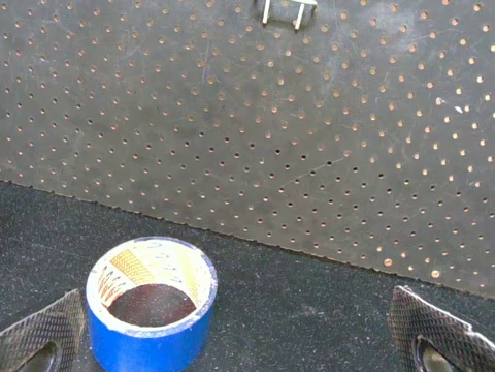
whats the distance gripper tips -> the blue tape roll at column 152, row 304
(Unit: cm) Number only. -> 20.2
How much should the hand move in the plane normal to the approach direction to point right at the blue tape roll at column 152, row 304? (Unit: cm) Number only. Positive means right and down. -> [-7.3, 14.1]
